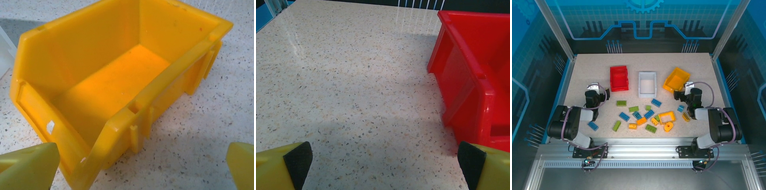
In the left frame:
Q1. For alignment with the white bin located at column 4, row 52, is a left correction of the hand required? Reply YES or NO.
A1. YES.

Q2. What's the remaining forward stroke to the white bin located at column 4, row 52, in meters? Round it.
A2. 0.13m.

